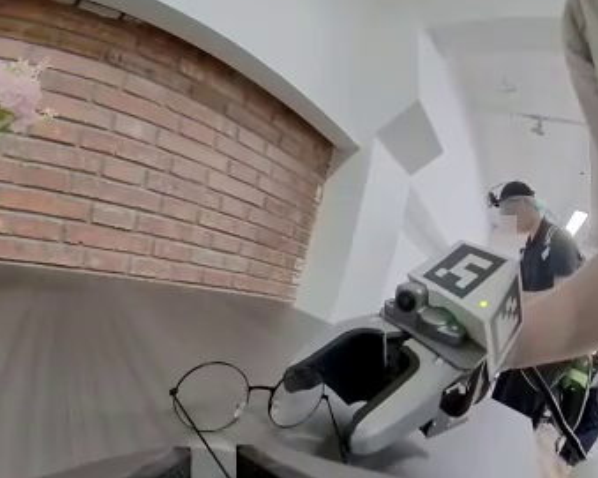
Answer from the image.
**Question:** Where along the depth axis is the point at [320, 300], counting from the camera, in cm? Tell me briefly.
**Answer:** Somewhere near 112.0 cm.

**Question:** Find the depth of the point at [7, 422]. (Unit: cm) Tell me briefly.
**Answer:** I'd estimate 6.6 cm.

**Question:** Is the point at [182, 325] farther from the camera than the point at [80, 83], or is it the other way around? Tell me briefly.
**Answer:** The point at [80, 83] is deeper.

**Question:** What's the camera's distance to the point at [136, 191], in cm? Tell me briefly.
**Answer:** It's 64.4 cm away.

**Question:** So how far away from us is the point at [403, 263] in this picture, in cm? Tell me briefly.
**Answer:** Maybe 201.8 cm.

**Question:** I want to know how far the point at [403, 263] is from the point at [182, 325]. (Unit: cm) Tell me briefly.
**Answer:** They're about 190.9 cm apart.

**Question:** If you stretched a string from the point at [136, 191] straight to the point at [320, 300], how long would it be, in cm? Tell me briefly.
**Answer:** That's roughly 81.4 cm.

**Question:** How far back from the lens is the point at [179, 270], in cm? Tell me briefly.
**Answer:** Roughly 75.4 cm.

